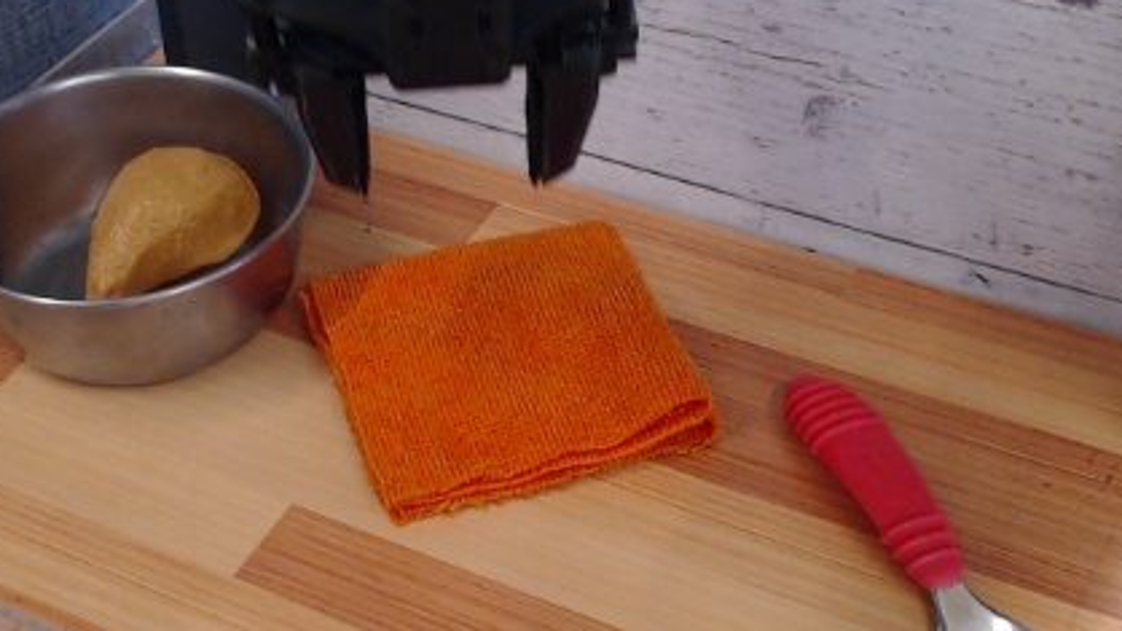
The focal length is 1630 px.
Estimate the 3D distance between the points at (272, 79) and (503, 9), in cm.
8.1
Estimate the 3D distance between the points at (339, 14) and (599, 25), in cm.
7.0
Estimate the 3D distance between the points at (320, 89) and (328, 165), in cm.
3.0
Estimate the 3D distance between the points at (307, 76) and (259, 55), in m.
0.016
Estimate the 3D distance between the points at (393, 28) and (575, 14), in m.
0.062
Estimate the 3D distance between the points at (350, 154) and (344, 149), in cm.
0.3
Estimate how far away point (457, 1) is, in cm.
37.3
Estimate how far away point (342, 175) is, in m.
0.451
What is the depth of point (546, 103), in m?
0.432
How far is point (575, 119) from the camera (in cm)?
43.7
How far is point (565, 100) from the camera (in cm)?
43.1
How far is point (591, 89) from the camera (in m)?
0.428
